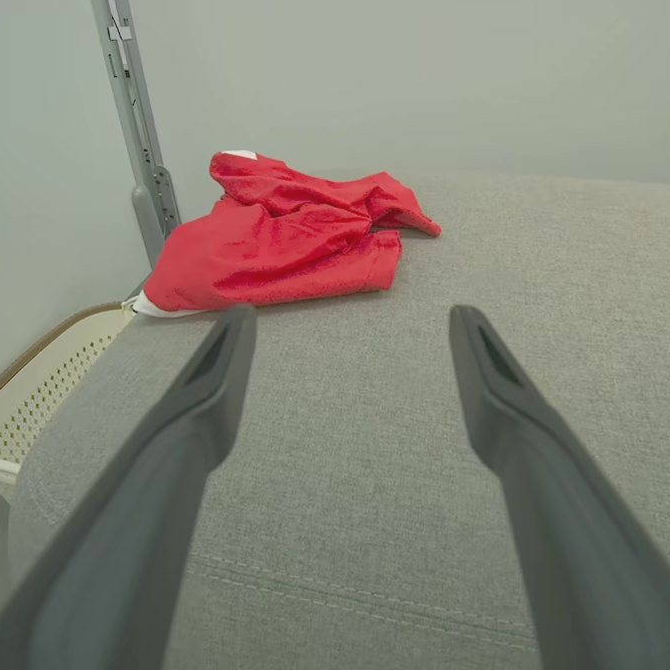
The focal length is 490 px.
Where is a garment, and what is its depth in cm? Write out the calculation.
Location: (284, 247)
Edge pixels: (169, 236), (420, 210)
Size in the image = √((420 - 169)² + (236 - 210)²) = 252 px
True size ≈ 20.2 cm
Distance from the camera = focal length · true size / size in the image = 490 · 20.2 / 252 = 39.3 cm
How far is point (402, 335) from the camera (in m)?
0.317
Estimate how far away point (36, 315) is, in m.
0.665
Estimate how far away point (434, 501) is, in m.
0.236
